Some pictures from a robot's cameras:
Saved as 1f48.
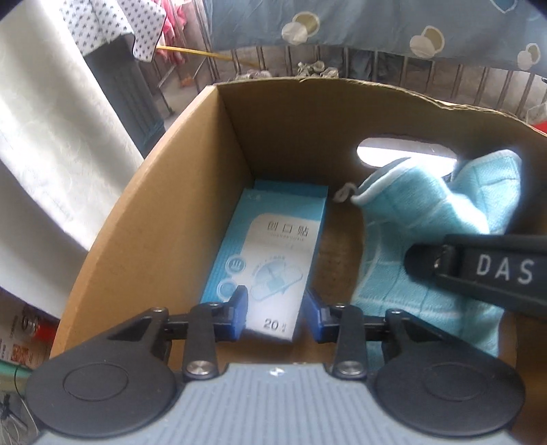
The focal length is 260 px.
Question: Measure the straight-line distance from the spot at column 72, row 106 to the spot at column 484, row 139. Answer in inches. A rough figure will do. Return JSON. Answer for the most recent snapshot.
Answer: {"result_in": 27}

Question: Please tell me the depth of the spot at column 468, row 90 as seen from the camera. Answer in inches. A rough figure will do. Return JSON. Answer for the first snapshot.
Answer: {"result_in": 38}

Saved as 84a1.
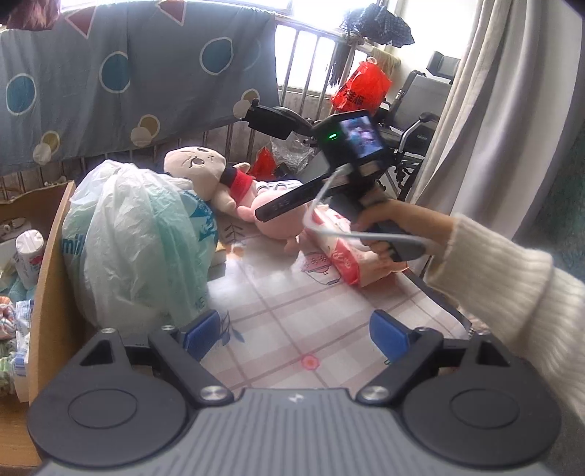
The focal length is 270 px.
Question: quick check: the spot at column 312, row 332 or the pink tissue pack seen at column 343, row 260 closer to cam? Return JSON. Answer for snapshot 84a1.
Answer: {"result": "spot at column 312, row 332"}

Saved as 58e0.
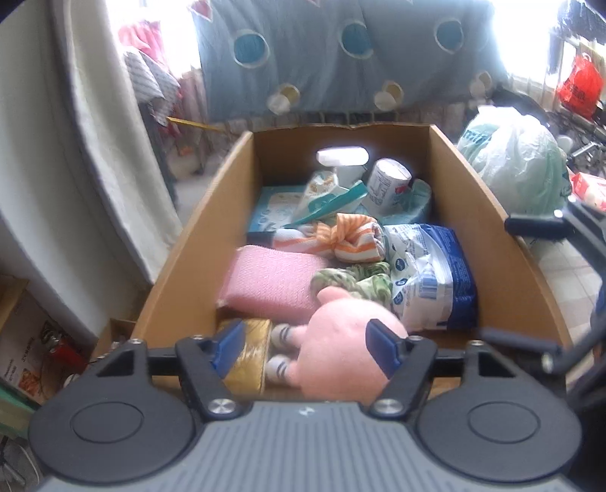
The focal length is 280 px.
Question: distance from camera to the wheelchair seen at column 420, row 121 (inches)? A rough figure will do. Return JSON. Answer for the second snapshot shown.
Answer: {"result_in": 41}

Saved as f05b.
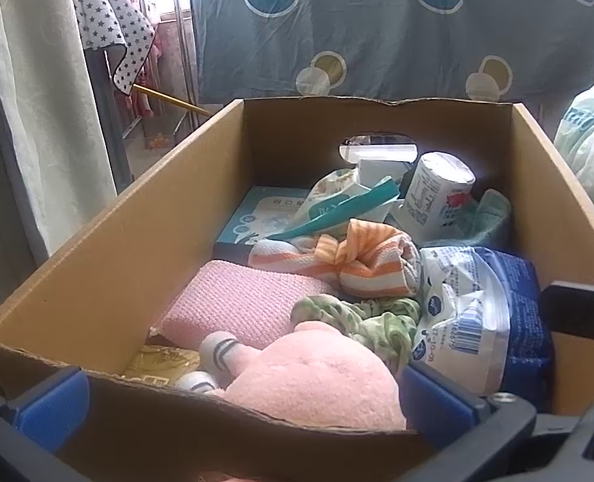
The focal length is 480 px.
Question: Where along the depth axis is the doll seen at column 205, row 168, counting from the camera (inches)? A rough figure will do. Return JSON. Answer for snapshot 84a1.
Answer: {"result_in": 17}

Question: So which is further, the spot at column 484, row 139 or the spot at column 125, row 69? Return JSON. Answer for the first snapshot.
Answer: {"result": "spot at column 125, row 69"}

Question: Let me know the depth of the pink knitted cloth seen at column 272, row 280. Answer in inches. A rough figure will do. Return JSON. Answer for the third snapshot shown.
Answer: {"result_in": 11}

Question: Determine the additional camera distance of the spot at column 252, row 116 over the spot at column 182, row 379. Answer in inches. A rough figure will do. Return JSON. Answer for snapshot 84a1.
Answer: {"result_in": 43}

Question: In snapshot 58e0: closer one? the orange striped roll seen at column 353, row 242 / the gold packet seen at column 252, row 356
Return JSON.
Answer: {"result": "gold packet"}

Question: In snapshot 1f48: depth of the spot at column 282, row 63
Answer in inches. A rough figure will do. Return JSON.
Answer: {"result_in": 48}

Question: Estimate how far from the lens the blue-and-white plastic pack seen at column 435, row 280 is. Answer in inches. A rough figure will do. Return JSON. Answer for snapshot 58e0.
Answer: {"result_in": 9}

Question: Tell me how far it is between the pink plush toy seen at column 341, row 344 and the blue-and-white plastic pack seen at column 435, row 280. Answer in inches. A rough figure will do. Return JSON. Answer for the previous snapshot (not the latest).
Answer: {"result_in": 5}

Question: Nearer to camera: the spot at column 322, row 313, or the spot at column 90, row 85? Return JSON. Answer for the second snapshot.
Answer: {"result": "spot at column 322, row 313"}

